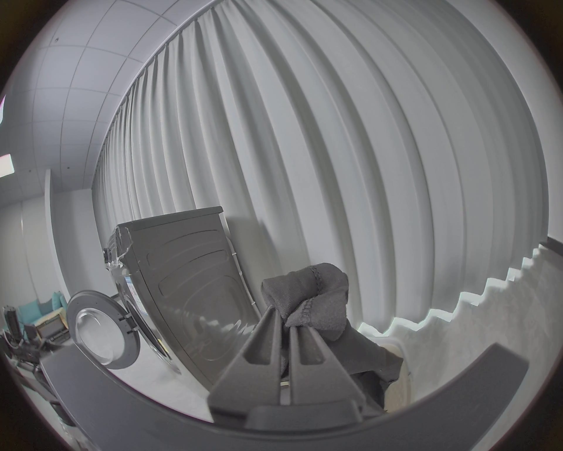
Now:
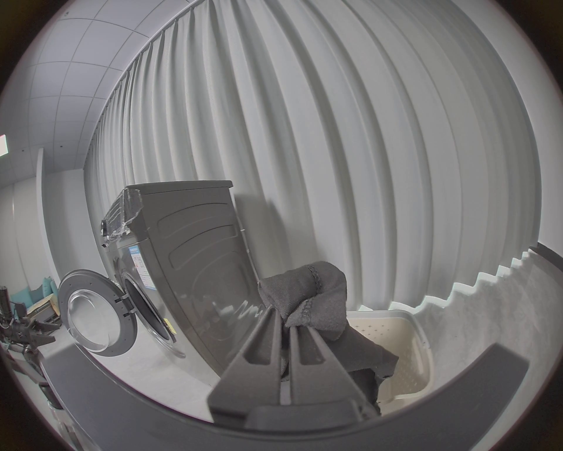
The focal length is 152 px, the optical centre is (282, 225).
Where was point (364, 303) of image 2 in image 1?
[365, 320]
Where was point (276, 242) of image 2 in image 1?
[271, 262]
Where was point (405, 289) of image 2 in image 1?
[408, 303]
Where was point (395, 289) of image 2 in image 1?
[396, 304]
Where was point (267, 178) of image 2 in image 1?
[257, 200]
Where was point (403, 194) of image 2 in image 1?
[397, 207]
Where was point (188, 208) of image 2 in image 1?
[176, 238]
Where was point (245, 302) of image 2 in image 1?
[239, 322]
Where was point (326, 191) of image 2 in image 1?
[315, 210]
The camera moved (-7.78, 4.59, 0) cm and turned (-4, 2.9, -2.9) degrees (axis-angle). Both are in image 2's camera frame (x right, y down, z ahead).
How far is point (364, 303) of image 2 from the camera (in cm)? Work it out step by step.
In image 1: (365, 320)
Lens distortion: too large to triangulate
Depth by eye ≈ 74.9 cm
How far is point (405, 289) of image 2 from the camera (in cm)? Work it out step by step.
In image 1: (408, 303)
Lens distortion: too large to triangulate
Depth by eye ≈ 63.2 cm
